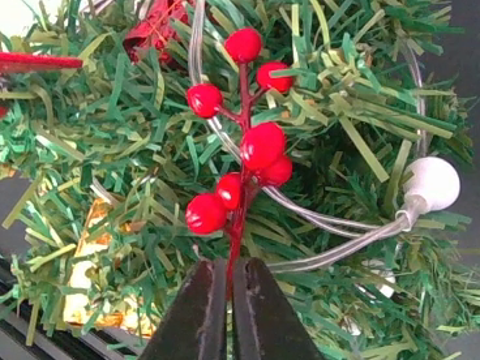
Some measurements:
distance left right from fingers to the red berry sprig seen at x=266, y=166, in mm? No need to be exact. right: 9 millimetres
How far left or right of the fingertips is the round white bulb seen at x=435, y=179, in mm? No need to be exact. right: 58 millimetres
What distance along the pointing axis separates the jaws from the round white bulb seen at x=435, y=179, in mm? No need to be exact. 49 millimetres
For the red berry sprig seen at x=266, y=166, give the up-or-down offset from the gripper's boresight in the wrist image. In mm, please. No need to be exact. up: 9 millimetres
Measured only along the gripper's pointing direction, how far away from the fingertips is the red berry sprig seen at x=266, y=166, in mm? No need to be exact. 26 millimetres
